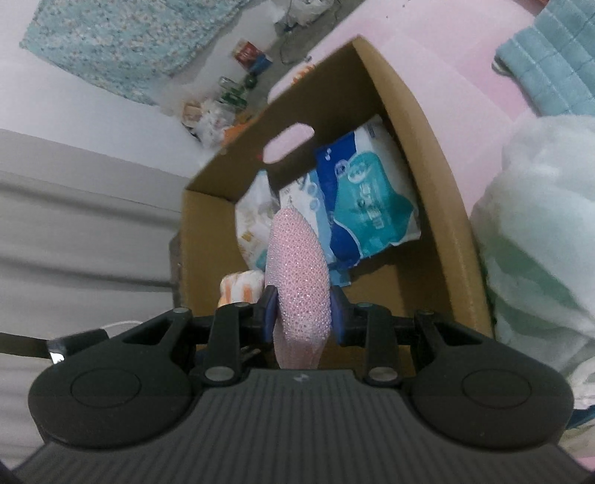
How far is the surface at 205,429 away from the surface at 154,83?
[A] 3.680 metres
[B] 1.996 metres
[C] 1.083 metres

B

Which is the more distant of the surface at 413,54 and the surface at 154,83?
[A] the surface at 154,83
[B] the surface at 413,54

A

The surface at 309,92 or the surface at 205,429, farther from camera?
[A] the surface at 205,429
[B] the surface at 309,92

B

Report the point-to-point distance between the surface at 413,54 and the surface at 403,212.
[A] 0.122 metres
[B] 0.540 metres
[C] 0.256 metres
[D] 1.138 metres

C

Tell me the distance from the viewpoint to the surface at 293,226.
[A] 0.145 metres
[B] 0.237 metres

A

